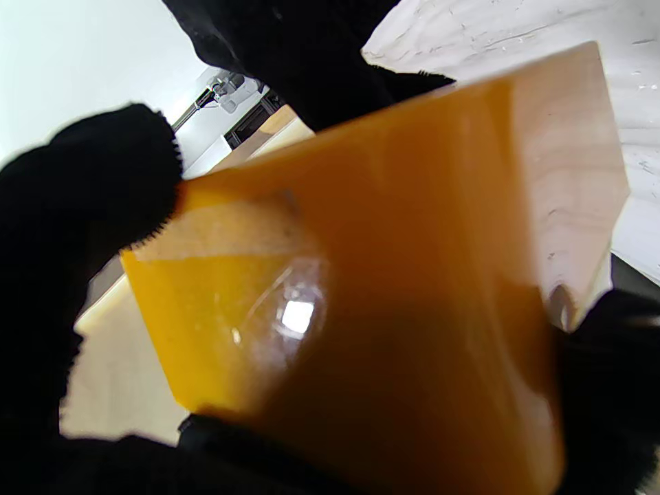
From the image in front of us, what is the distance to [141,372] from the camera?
0.864m

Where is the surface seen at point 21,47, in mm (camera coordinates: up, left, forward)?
(531, 820, 976)

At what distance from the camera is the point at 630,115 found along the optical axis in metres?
0.302

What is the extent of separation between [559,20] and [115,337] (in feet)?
3.491

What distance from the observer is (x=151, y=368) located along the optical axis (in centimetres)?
85.5

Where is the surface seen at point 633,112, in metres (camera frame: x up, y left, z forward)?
(0.106, -0.238, 0.297)

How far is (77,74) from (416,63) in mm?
1018

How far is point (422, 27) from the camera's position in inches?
19.03

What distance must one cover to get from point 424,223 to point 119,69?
135.1 centimetres

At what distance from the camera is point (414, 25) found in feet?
1.635

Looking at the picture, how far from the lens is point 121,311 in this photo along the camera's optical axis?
3.215 ft

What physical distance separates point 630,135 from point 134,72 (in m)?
1.275

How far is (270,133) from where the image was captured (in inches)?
40.46

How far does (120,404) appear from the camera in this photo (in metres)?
0.855

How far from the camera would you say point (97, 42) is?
1047mm

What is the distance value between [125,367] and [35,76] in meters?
0.847

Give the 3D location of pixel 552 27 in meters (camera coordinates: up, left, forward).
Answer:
(0.174, -0.177, 0.302)
